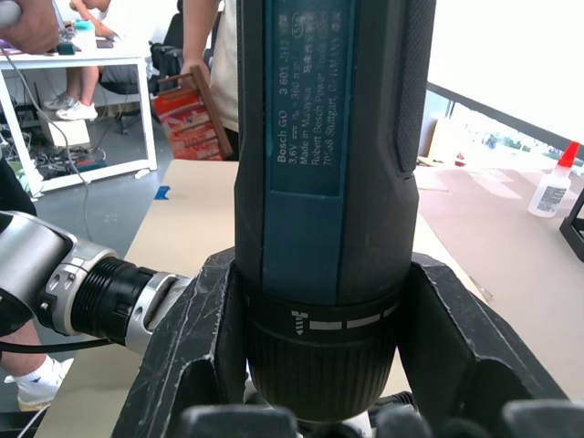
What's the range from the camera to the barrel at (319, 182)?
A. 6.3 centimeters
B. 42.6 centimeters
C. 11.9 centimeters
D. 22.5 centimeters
A
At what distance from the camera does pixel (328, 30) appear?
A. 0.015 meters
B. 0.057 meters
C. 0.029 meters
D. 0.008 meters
B
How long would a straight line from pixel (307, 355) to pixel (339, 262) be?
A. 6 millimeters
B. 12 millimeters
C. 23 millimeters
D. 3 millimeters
C
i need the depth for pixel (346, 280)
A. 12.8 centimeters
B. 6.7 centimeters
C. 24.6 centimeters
B
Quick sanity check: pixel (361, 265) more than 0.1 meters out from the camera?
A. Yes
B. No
B
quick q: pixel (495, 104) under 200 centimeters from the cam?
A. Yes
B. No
A
